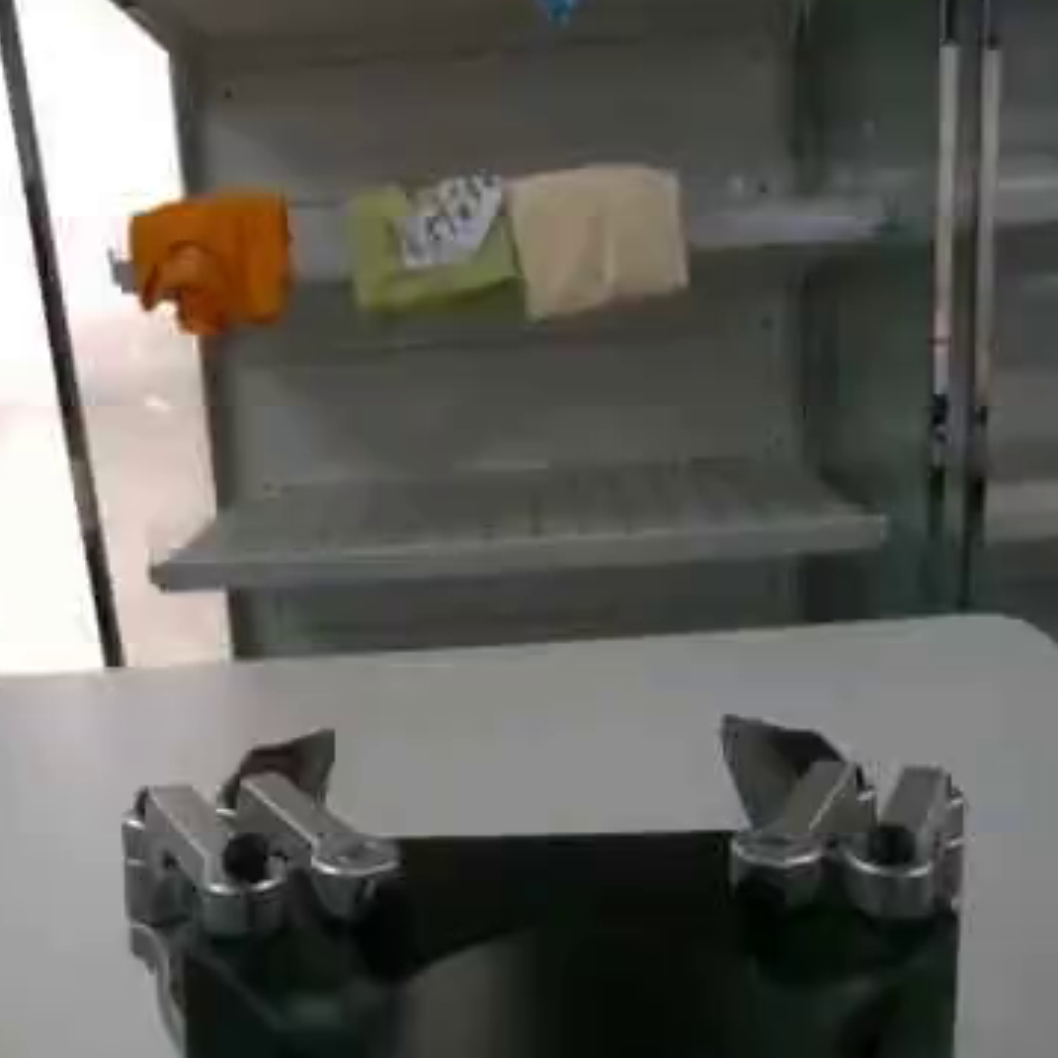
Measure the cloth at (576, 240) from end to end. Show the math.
Physical span: about 18.5 cm
Endpoints: (519, 251), (680, 221)
Span in pixels = sqrt((680 - 519)^2 + (251 - 221)^2) = 164 px
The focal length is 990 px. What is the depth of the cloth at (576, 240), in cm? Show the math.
Distance from the camera = focal length * physical span / span in pixels = 990 * 18.5 / 164 = 111.7 cm
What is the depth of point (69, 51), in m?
1.63
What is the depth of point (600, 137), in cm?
147.1
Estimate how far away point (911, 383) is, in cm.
110.7
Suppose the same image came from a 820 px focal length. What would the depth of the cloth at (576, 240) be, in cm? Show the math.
Distance from the camera = focal length * physical span / span in pixels = 820 * 18.5 / 164 = 92.5 cm
